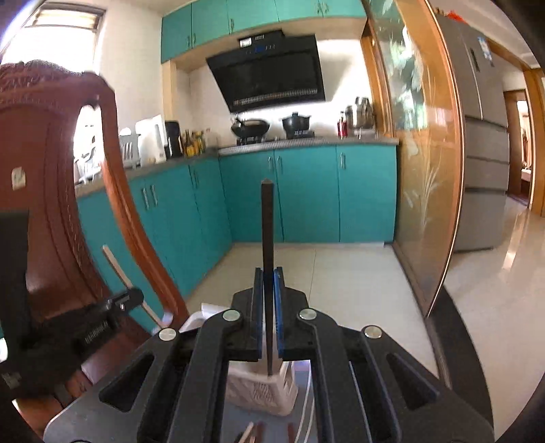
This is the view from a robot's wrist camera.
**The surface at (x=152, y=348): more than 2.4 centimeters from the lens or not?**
yes

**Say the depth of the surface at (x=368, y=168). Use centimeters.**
125.6 centimeters

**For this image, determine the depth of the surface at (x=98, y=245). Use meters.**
0.588 meters

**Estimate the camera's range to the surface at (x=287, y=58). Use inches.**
50.5 inches

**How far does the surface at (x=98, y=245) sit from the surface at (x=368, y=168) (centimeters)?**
152.2 centimeters

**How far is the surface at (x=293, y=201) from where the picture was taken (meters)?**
1.483 meters

